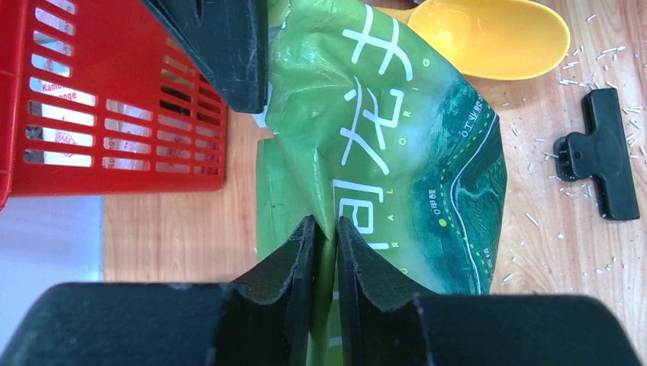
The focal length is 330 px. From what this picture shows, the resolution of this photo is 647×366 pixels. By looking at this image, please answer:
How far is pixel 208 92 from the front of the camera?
368 mm

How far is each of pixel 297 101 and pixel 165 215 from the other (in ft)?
1.224

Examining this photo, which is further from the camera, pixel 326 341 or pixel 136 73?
pixel 136 73

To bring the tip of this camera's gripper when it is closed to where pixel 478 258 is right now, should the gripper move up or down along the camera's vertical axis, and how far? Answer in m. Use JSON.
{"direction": "down", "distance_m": 0.021}

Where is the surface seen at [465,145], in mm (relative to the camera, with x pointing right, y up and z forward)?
(77, 23, 187)

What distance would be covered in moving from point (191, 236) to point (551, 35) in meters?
0.418

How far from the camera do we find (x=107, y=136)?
0.252 m

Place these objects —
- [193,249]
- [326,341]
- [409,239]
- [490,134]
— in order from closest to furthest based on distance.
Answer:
[326,341] < [409,239] < [490,134] < [193,249]

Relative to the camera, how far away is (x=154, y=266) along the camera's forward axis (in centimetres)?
43.9

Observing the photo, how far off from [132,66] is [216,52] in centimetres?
20.8

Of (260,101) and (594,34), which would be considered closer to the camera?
(260,101)

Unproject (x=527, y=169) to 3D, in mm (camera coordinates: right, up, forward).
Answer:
(165, 14, 274)

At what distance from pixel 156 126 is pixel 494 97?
0.990 ft

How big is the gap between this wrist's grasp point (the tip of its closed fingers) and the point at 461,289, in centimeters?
7.5

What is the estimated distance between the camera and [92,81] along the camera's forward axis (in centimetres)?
24.1

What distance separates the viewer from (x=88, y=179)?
0.237 meters

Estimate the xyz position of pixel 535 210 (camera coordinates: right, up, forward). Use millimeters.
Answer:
(169, -20, 269)

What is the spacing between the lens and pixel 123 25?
10.52 inches

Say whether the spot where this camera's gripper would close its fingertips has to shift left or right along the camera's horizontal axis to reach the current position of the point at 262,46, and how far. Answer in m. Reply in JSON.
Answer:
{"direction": "left", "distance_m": 0.021}

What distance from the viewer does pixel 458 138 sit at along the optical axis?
18.3 cm

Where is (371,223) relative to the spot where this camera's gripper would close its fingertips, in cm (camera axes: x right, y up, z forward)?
(2.2, 0.0, 0.8)

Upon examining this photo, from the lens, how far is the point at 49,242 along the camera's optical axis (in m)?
0.457

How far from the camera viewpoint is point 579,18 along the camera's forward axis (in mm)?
268

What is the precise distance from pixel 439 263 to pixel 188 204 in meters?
0.352

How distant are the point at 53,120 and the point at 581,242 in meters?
0.391

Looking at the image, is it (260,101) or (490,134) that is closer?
(260,101)

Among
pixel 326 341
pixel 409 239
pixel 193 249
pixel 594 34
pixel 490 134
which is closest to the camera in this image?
pixel 326 341
